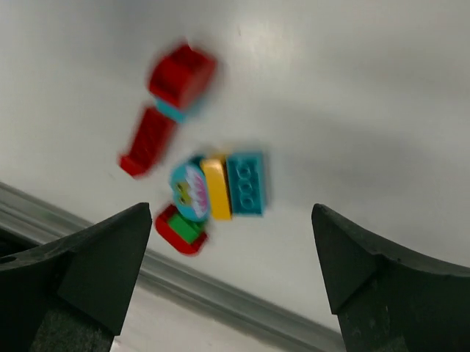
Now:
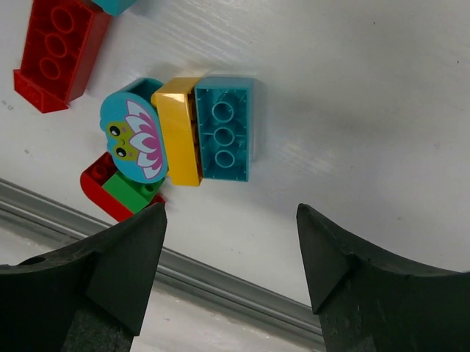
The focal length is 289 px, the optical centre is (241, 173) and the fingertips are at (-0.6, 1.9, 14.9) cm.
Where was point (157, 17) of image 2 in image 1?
[204, 120]
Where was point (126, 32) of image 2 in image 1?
[186, 131]
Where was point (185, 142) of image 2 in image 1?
[221, 192]
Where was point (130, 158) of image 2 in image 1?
[187, 205]
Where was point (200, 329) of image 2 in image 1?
out of view
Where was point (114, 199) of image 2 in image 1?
[176, 233]
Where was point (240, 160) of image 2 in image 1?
[257, 204]
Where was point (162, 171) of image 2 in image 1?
[207, 213]
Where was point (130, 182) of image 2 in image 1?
[187, 221]
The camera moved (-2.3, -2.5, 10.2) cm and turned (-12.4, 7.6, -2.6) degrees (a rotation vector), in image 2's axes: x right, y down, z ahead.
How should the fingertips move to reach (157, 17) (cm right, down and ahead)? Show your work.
Same point in image 1: (204, 120)
Lens distortion: small, but the parallax is too slight for a reliable depth
Depth by eye ≈ 16.7 cm
Right of the camera ≈ -4.9 cm
Down from the camera ≈ -9.2 cm
Offset = (right, down, depth) − fingertips = (-4.9, -9.2, 16.7) − (-0.6, 1.9, 14.9) = (-4.3, -11.1, 1.8) cm
Would closing now pinch that exact spot? no
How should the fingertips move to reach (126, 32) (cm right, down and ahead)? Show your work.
Same point in image 1: (186, 131)
Lens distortion: small, but the parallax is too slight for a reliable depth
Depth by eye ≈ 17.5 cm
Right of the camera ≈ -7.0 cm
Down from the camera ≈ -8.7 cm
Offset = (right, down, depth) − fingertips = (-7.0, -8.7, 17.5) − (-0.6, 1.9, 14.9) = (-6.4, -10.6, 2.6) cm
Would closing now pinch that exact spot? no
